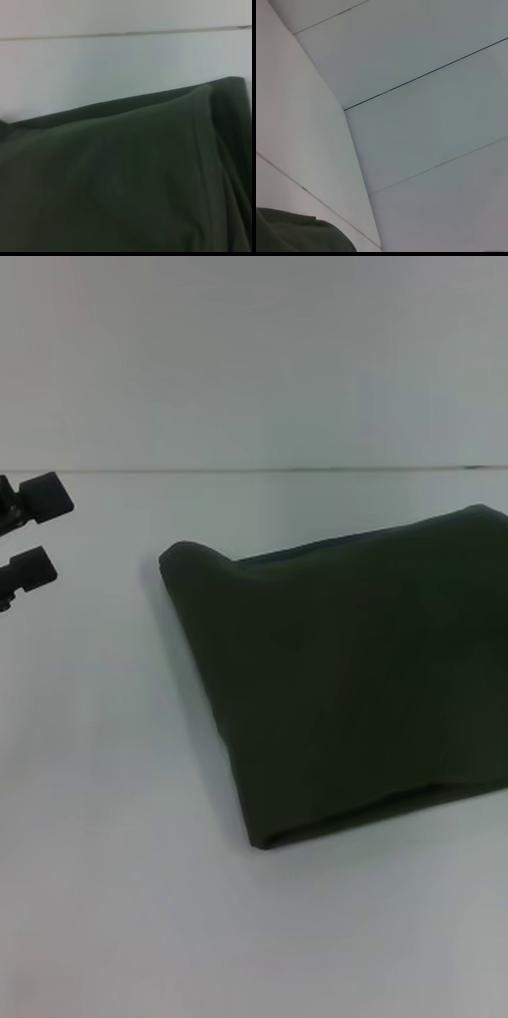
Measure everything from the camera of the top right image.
In the real scene, pixel (x=378, y=180) and pixel (x=306, y=38) are separated by 509 mm, point to point.
The range from the camera to pixel (x=476, y=38) is 1167 mm.
Pixel (x=265, y=207) is at a depth of 422 mm.
As far as I can tell, pixel (x=378, y=180) is 1078 mm from the camera.
The distance separating pixel (x=476, y=38) and pixel (x=422, y=118) is roughly 355 mm.
